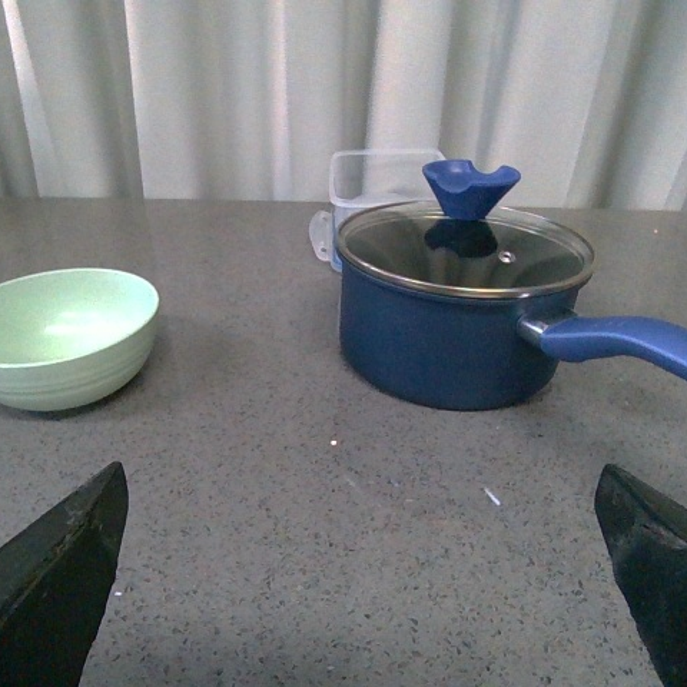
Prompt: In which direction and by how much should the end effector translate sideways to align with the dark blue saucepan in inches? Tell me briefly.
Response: Something like 3.2 inches right.

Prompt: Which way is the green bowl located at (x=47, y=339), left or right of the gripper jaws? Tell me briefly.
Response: My answer: left.

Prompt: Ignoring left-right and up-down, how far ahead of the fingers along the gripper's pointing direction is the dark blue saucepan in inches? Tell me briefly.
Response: About 8.7 inches.

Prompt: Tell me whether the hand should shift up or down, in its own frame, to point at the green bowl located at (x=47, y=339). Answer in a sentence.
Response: It's down in the gripper's frame.

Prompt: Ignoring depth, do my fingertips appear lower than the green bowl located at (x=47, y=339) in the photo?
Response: Yes.

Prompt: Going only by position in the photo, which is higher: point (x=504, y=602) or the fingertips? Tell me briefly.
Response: The fingertips are higher in the photo.

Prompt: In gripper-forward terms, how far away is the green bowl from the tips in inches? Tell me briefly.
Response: Approximately 11.5 inches.

